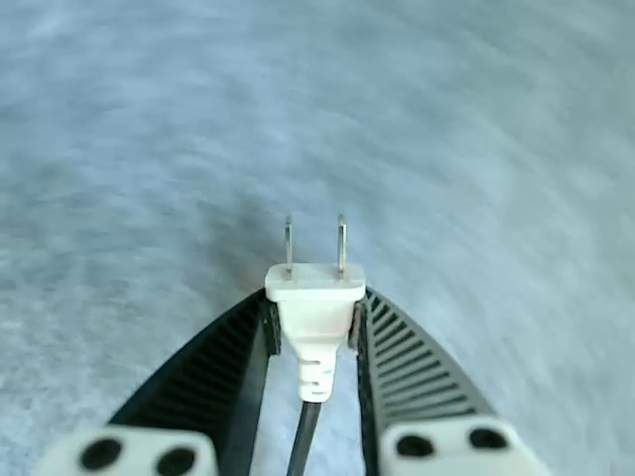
| point x=462, y=308 depth | 0.144 metres |
| farther target (point x=295, y=419, point x=248, y=189) | point x=295, y=419 |
| spatial distance point x=586, y=365 to point x=622, y=367 | 0.015 metres |
| estimated depth of point x=243, y=287 | 0.134 metres |
